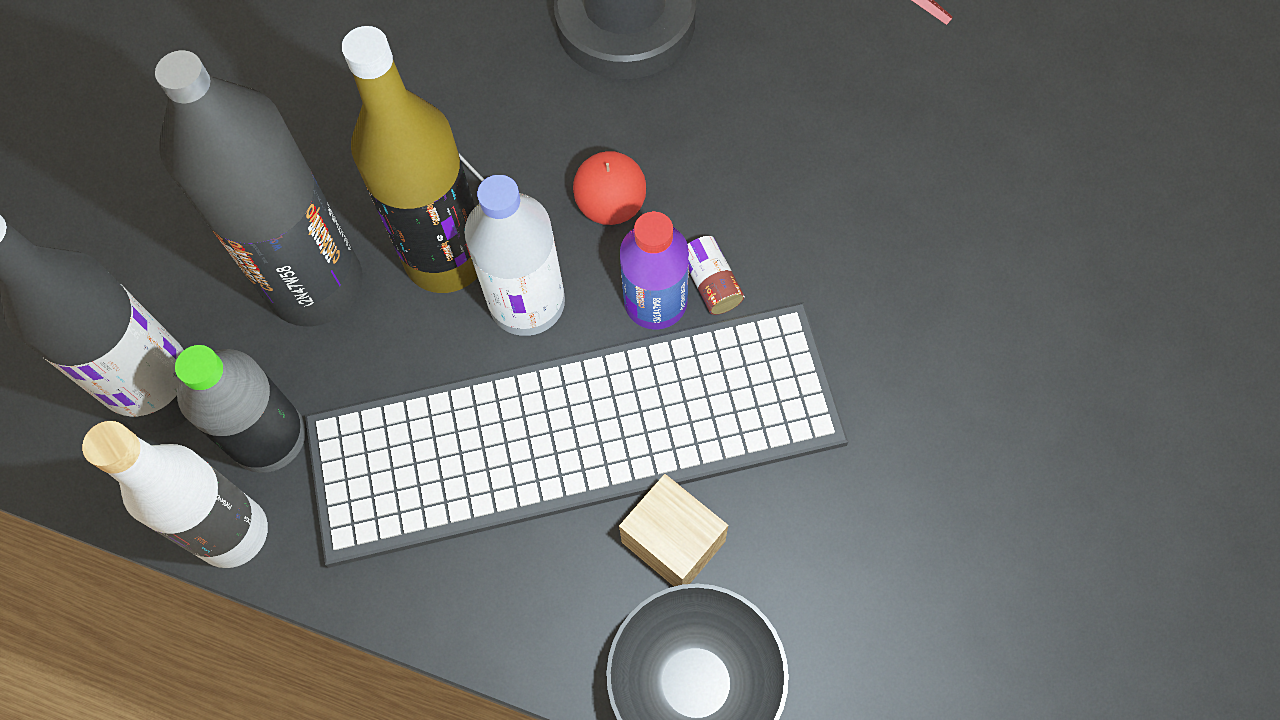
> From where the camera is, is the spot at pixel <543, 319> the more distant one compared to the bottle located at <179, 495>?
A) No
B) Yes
B
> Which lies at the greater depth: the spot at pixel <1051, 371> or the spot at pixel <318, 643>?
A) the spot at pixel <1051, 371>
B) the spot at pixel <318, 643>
B
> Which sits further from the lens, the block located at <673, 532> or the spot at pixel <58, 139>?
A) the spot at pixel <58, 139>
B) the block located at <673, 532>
A
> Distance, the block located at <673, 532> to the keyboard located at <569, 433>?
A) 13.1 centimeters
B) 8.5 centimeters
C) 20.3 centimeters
A
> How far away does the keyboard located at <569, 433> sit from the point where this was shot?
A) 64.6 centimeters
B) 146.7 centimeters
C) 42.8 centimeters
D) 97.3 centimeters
D
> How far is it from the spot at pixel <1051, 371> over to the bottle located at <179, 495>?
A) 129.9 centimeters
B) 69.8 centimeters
B
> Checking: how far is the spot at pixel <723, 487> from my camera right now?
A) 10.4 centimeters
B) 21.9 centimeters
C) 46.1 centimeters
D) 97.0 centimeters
D
